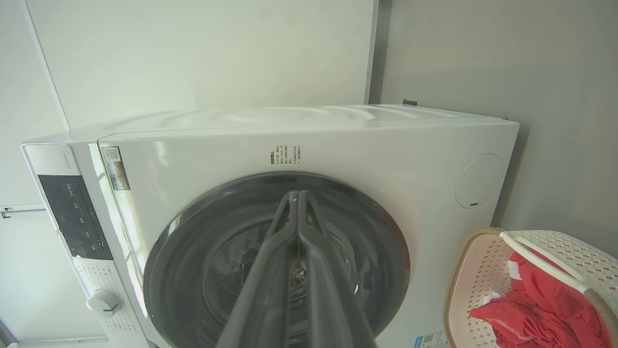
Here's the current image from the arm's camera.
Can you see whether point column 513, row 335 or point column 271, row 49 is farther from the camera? point column 271, row 49
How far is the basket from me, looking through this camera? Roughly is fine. approximately 44 cm
